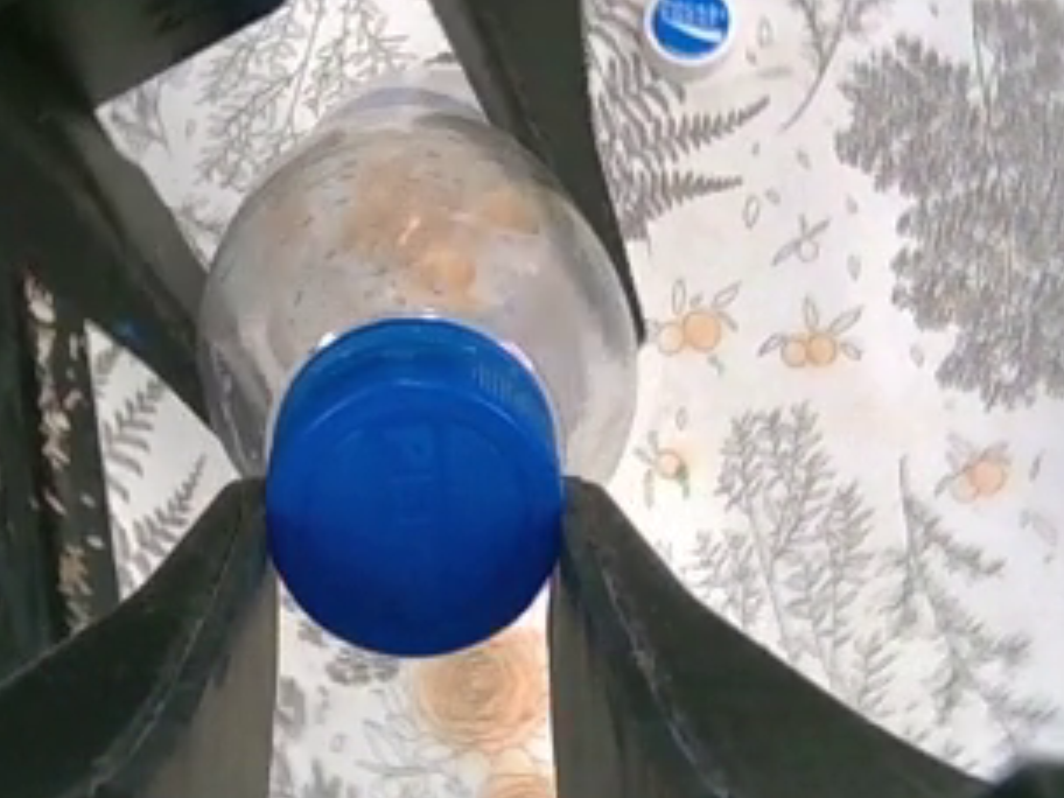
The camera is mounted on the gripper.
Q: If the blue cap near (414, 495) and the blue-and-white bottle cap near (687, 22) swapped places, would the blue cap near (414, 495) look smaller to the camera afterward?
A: yes
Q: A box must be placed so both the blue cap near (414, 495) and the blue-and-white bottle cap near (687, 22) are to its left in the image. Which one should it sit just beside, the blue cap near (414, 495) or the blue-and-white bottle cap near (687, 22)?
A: the blue-and-white bottle cap
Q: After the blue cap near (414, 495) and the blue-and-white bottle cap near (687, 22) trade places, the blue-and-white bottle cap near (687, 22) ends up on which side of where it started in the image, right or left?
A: left
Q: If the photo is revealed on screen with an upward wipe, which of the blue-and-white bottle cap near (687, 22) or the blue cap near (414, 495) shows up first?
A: the blue cap
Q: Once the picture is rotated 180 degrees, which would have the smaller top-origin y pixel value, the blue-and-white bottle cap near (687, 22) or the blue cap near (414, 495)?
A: the blue cap
